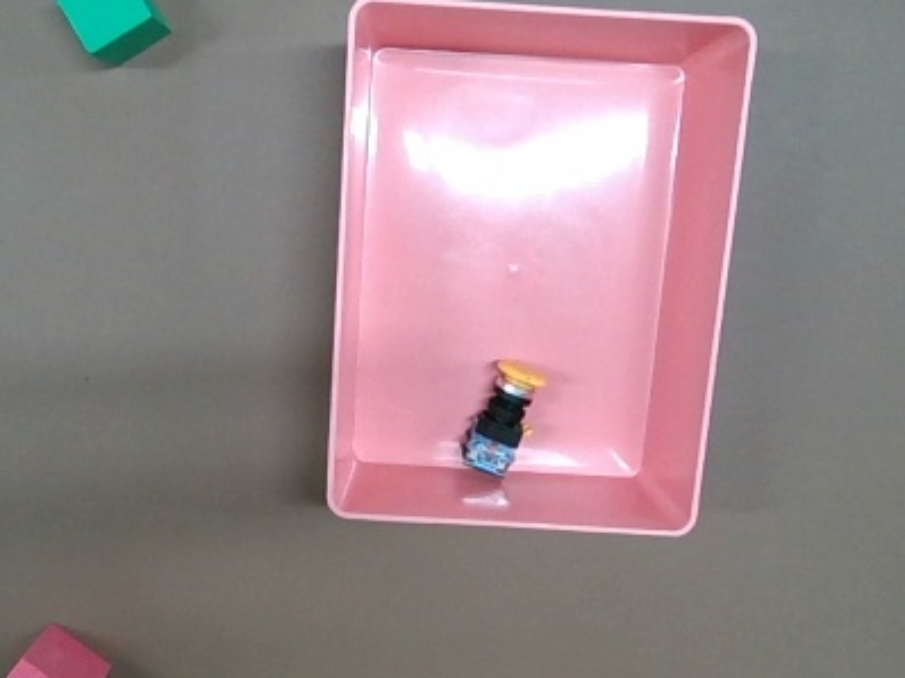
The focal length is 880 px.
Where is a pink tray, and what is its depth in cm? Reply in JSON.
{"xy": [540, 183], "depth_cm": 62.6}
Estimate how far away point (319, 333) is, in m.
0.651
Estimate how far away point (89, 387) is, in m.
0.661
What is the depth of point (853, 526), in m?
0.676
